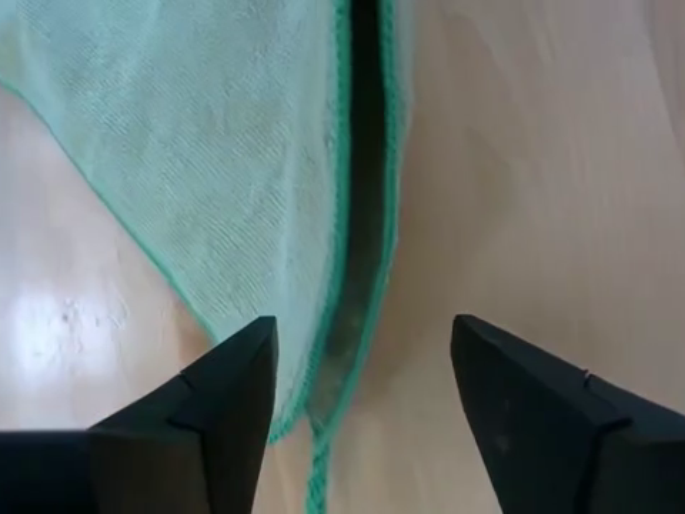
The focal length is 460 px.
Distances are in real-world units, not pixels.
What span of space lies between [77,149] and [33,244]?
71 mm

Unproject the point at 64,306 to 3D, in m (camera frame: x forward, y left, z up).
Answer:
(0.249, 0.155, -0.028)

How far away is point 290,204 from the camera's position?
6.57 inches

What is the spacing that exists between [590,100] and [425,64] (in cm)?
4.8

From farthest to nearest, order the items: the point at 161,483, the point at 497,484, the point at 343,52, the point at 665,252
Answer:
the point at 343,52 > the point at 665,252 > the point at 497,484 > the point at 161,483

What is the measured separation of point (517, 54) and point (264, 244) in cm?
10.3

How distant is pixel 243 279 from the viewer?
181 mm

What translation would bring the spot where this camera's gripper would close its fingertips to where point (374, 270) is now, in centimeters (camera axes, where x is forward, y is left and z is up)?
(4.1, -0.6, 1.6)

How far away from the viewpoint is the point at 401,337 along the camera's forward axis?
148 mm

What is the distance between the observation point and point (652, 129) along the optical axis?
11.5cm

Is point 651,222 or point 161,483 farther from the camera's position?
point 651,222

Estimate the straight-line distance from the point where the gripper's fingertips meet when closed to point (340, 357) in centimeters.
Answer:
5.0

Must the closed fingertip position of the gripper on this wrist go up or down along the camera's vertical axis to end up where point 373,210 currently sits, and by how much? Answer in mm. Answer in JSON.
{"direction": "up", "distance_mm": 35}

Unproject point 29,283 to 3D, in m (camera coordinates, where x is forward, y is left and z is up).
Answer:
(0.269, 0.190, -0.016)

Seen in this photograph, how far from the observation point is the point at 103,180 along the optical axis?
22.8 cm

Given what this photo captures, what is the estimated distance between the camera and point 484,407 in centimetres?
8.5

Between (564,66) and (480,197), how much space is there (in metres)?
0.040

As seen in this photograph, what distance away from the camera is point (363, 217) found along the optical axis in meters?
0.152

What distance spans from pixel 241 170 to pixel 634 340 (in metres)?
0.140

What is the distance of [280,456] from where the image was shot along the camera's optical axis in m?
0.173

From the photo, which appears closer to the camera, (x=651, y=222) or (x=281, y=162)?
(x=651, y=222)

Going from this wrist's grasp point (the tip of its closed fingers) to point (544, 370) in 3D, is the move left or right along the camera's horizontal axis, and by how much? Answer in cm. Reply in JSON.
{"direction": "right", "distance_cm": 2.9}

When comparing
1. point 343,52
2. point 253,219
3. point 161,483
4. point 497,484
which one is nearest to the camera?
point 161,483

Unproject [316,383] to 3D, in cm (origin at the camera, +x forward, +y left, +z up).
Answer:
(16.2, 1.0, -4.5)

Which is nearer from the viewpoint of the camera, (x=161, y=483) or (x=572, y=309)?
(x=161, y=483)

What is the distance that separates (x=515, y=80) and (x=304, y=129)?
0.228 feet

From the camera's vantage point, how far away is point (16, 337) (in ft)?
0.910
